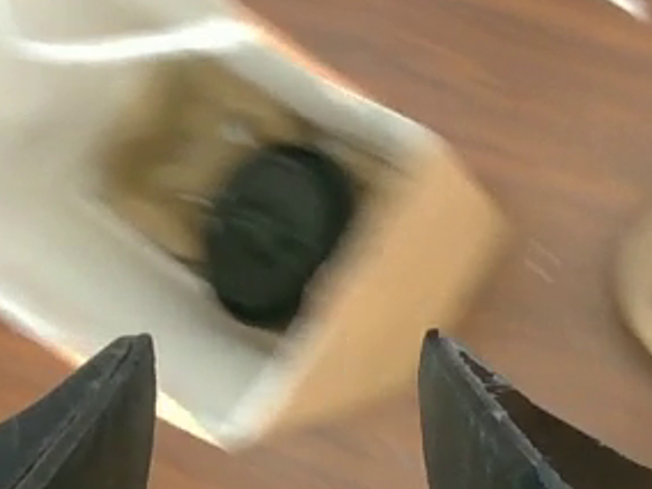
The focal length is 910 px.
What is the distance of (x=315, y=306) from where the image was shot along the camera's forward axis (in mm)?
411

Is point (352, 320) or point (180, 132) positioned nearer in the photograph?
point (352, 320)

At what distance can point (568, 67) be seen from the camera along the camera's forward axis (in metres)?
0.50

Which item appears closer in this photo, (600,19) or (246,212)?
(246,212)

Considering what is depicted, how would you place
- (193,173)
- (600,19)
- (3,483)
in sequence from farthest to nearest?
(193,173) → (600,19) → (3,483)

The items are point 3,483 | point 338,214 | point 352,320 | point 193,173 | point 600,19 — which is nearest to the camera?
point 3,483

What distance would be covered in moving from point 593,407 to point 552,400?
0.02m

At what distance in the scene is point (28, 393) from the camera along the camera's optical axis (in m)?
0.58

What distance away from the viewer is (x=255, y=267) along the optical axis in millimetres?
411

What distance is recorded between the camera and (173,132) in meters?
0.56

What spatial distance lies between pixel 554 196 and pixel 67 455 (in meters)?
0.44

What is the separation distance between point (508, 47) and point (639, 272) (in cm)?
15.6

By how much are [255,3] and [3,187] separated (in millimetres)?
214

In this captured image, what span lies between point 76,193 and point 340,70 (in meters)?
0.17

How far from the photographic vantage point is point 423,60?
52.6cm

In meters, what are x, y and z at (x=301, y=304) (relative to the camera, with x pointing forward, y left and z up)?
(0.410, 0.011, -0.027)

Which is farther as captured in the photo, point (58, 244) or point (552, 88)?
point (552, 88)

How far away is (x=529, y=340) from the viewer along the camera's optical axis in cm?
49.9

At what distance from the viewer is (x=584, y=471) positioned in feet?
0.30

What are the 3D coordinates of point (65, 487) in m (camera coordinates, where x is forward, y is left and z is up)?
(0.091, 0.027, -0.025)

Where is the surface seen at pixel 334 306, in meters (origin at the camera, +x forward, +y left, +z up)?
(0.269, -0.002, -0.018)

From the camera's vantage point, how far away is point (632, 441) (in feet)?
1.58

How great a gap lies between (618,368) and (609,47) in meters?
0.17
